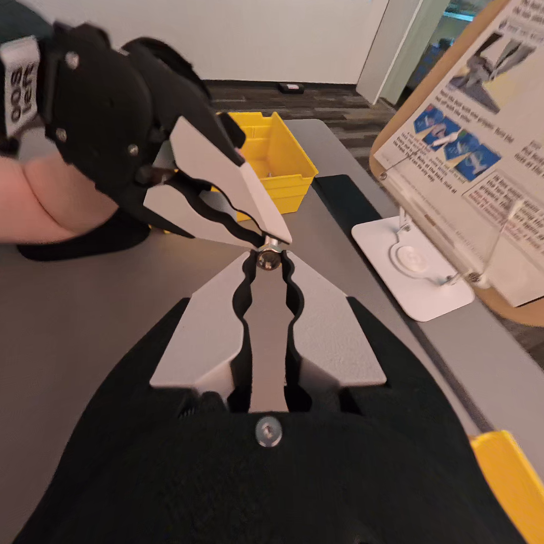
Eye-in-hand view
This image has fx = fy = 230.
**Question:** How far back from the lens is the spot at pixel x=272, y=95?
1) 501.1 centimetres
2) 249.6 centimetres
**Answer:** 2) 249.6 centimetres

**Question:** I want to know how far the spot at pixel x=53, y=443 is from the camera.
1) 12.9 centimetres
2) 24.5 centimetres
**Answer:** 2) 24.5 centimetres

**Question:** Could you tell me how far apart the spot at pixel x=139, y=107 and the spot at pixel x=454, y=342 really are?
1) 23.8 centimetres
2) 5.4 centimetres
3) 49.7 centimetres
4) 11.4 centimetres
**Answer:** 3) 49.7 centimetres

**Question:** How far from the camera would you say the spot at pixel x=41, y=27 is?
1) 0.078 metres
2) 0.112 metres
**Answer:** 2) 0.112 metres

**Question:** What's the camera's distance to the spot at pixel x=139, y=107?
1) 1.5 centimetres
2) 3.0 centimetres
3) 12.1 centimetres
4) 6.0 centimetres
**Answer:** 3) 12.1 centimetres

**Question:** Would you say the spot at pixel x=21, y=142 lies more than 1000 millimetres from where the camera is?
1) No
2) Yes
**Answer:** 1) No

